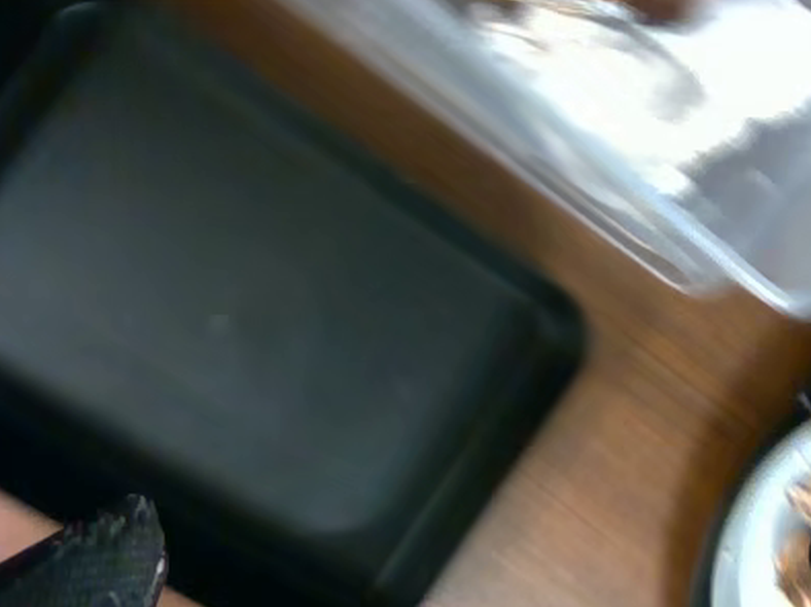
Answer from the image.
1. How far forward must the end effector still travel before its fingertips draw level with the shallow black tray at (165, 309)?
18.6cm
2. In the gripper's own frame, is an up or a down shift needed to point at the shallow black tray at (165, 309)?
Down
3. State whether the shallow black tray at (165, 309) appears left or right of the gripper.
Left
